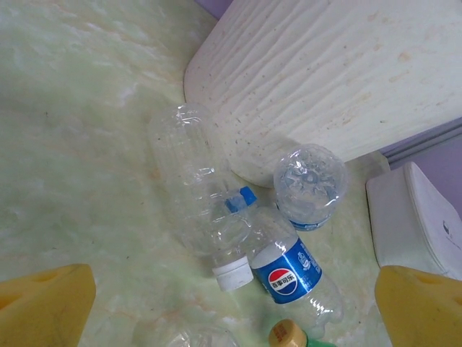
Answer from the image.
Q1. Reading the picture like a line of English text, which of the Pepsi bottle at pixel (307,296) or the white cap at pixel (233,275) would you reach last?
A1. the Pepsi bottle

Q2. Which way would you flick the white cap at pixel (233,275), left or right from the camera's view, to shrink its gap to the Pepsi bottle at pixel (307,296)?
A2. right

